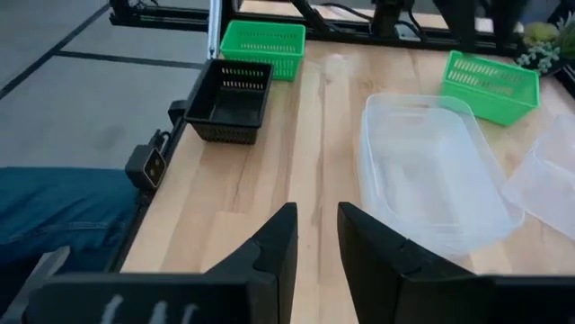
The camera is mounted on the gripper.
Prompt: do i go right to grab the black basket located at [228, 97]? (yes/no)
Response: No.

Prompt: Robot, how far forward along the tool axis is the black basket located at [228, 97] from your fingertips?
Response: The black basket located at [228, 97] is 0.430 m ahead.

